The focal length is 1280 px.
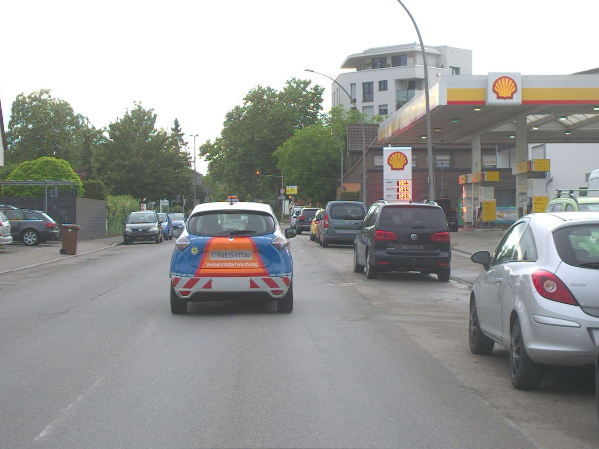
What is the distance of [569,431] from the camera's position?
8.67 meters

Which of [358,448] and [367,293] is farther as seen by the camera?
[367,293]

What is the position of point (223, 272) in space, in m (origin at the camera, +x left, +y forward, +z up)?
(1.00, 16.81, -0.62)

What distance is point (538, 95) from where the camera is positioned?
46.6 meters

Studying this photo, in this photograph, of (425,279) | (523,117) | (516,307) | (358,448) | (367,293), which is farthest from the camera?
(523,117)

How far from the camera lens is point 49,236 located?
166 ft

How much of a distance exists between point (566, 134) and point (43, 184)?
88.5ft

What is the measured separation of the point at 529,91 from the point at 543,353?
37262mm

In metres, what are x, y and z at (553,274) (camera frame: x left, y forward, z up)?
(-2.00, 10.17, -0.40)

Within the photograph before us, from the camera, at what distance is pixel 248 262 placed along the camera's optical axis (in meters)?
16.9

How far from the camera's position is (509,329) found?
11.6 m

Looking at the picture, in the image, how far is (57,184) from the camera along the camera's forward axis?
62.6 metres

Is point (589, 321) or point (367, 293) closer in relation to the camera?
point (589, 321)

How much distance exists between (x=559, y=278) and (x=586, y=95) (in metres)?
37.8

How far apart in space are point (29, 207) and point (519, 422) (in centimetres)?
4359

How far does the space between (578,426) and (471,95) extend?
126 ft

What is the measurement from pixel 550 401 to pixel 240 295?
737 cm

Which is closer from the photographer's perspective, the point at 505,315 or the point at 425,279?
the point at 505,315

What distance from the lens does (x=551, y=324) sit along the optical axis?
9.97 metres

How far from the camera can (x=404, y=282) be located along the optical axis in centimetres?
2558

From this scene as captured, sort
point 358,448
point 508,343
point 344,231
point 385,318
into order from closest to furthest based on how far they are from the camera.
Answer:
1. point 358,448
2. point 508,343
3. point 385,318
4. point 344,231

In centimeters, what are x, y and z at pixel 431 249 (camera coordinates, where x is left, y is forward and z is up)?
(-268, 2618, -51)

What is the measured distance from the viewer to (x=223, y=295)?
1681cm
